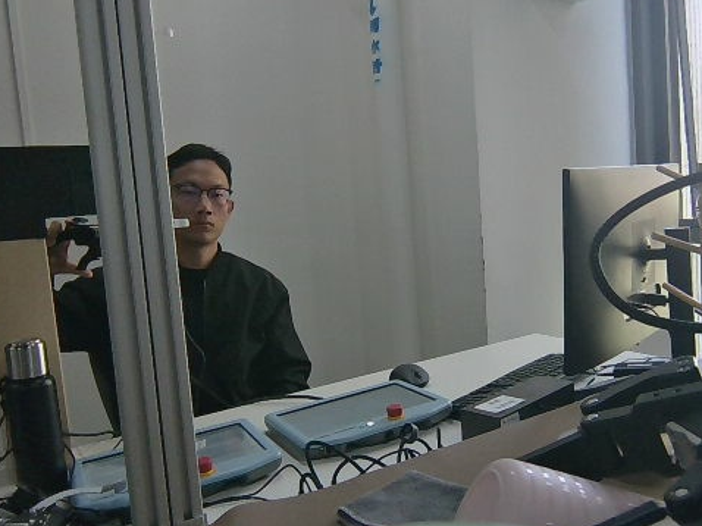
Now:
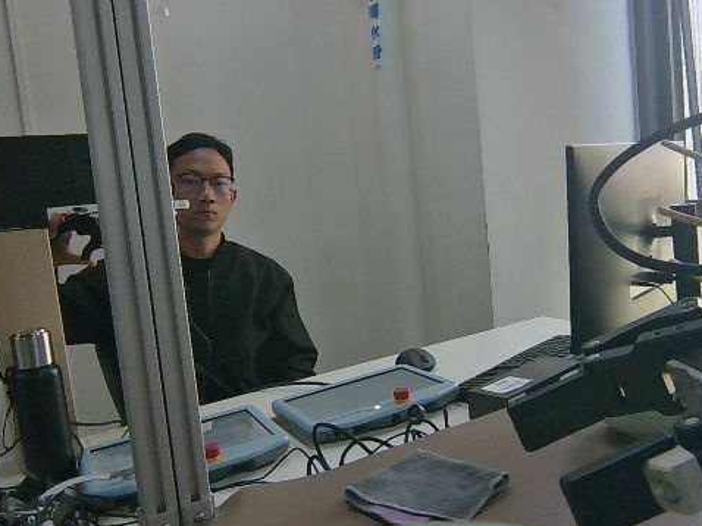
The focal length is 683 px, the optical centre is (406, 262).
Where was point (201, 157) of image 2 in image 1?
[200, 169]
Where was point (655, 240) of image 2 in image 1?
[650, 262]
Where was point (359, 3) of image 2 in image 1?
[360, 17]
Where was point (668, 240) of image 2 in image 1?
[663, 263]
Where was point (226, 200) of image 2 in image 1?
[224, 211]
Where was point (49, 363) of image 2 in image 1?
[43, 374]
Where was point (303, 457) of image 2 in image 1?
[295, 474]
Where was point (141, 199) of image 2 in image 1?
[142, 218]
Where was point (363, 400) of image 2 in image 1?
[356, 416]
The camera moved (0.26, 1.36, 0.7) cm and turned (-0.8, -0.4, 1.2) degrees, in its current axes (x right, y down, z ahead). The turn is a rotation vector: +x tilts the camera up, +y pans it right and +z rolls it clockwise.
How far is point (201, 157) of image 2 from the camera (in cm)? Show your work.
In image 1: (200, 169)
Lens distortion: small
Without the rotation = (200, 169) rotated by (0.8, 0.4, -1.2) degrees = (203, 164)
Parallax in y = 164 - 157 = 7 px, too small to triangulate
Depth by eye ≈ 171.9 cm
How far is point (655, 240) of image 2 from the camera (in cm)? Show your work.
In image 1: (650, 262)
Lens distortion: small
Without the rotation = (650, 262) rotated by (0.8, 0.4, -1.2) degrees = (655, 247)
Parallax in y = 247 - 240 = 7 px, too small to triangulate
Depth by eye ≈ 122.6 cm
